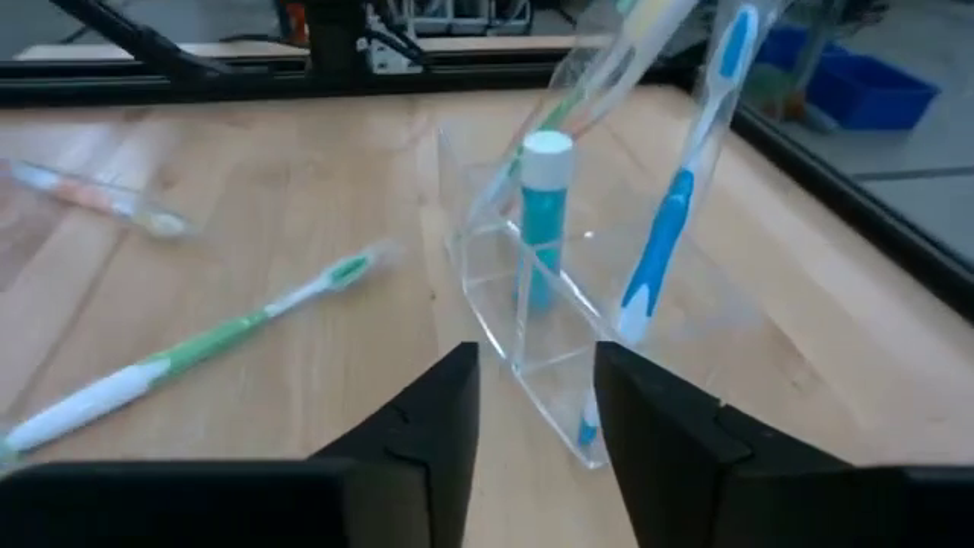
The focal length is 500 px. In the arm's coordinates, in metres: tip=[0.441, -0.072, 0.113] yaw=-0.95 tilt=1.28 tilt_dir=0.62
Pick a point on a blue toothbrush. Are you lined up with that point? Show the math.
Blue toothbrush: at (670, 229)
Going straight down, the gripper lands: below the image
Offset right in the image ~ 0.061 m
Offset up in the image ~ 0.092 m
Image right, in the arm's axes = (cos(yaw), sin(yaw)) = (cos(-0.95), sin(-0.95)) = (0.582, -0.813)
Image up, in the arm's axes = (-sin(yaw), cos(yaw)) = (0.813, 0.582)
Move = offset right * image right + offset up * image up = 0.061 * (0.582, -0.813) + 0.092 * (0.813, 0.582) = (0.110, 0.004) m
Goal = tip + move = (0.441, -0.072) + (0.110, 0.004) = (0.551, -0.068) m
Length of the move = sqrt(0.110**2 + 0.004**2) = 0.110 m
Lined up (within 0.02 m)? 0.110 >= 0.02, so no
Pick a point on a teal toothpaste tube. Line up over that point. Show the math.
Teal toothpaste tube: at (541, 198)
Going straight down, the gripper lands: below the image
Offset right in the image ~ 0.013 m
Offset up in the image ~ 0.127 m
Image right, in the arm's axes = (cos(yaw), sin(yaw)) = (cos(-0.95), sin(-0.95)) = (0.582, -0.813)
Image up, in the arm's axes = (-sin(yaw), cos(yaw)) = (0.813, 0.582)
Move = offset right * image right + offset up * image up = 0.013 * (0.582, -0.813) + 0.127 * (0.813, 0.582) = (0.111, 0.063) m
Goal = tip + move = (0.441, -0.072) + (0.111, 0.063) = (0.552, -0.009) m
Length of the move = sqrt(0.111**2 + 0.063**2) = 0.128 m
Lined up before moving (within 0.02 m)? 0.128 >= 0.02, so no
